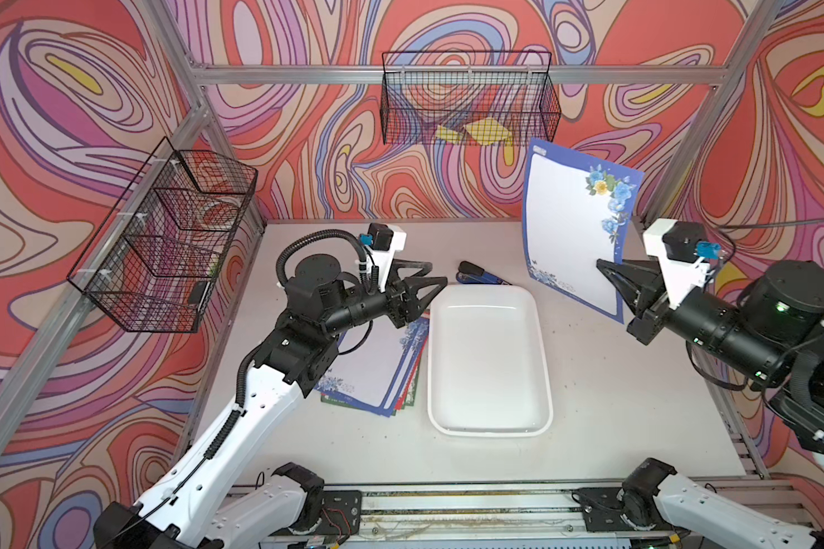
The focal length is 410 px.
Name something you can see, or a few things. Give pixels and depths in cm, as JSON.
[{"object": "yellow sticky note large", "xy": [487, 131], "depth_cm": 92.5}, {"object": "yellow sticky note small", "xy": [453, 137], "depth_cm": 85.1}]
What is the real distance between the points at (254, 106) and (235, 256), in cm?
41.6
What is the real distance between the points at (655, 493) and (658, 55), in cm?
88.1
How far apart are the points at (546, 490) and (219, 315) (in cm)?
87.0
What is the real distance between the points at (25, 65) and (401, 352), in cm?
78.8
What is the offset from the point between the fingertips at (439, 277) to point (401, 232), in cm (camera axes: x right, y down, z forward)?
-5.3, -6.7, -7.9
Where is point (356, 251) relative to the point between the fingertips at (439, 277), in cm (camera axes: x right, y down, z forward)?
-11.0, -3.9, -10.7
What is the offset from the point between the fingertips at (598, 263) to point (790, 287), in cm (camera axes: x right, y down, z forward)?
9.3, 1.8, -17.7
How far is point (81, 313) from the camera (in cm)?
61.0
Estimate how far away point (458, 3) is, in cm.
85.0
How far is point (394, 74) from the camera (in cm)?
89.2
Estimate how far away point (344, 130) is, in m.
1.043
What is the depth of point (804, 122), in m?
0.743
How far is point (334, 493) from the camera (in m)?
0.763
